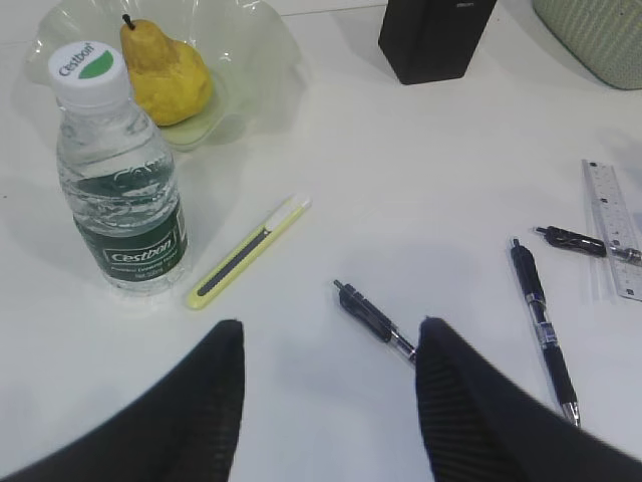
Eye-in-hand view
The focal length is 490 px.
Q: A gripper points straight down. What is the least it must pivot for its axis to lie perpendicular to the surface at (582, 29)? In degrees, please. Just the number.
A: 81
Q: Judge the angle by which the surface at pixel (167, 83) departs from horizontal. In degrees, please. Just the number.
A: 55
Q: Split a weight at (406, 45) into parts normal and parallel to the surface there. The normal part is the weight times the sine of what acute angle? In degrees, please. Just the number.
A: 1
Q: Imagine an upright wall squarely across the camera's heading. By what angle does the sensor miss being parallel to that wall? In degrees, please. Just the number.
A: 57
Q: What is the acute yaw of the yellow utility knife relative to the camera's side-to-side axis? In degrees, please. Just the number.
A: 54
